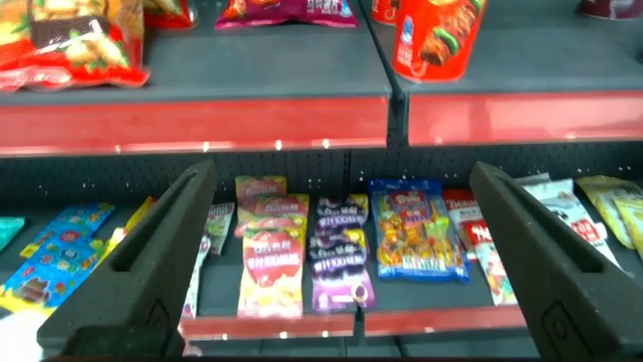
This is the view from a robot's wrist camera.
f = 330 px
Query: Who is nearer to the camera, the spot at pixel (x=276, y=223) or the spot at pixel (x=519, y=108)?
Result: The spot at pixel (x=519, y=108).
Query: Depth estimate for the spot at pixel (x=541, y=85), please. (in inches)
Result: 10.0 in.
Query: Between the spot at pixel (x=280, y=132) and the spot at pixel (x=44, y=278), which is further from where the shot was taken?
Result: The spot at pixel (x=44, y=278).
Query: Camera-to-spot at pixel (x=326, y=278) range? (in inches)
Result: 23.2 in.
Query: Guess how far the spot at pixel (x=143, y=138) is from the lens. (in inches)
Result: 10.8 in.
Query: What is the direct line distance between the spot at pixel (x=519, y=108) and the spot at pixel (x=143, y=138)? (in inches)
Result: 12.2 in.
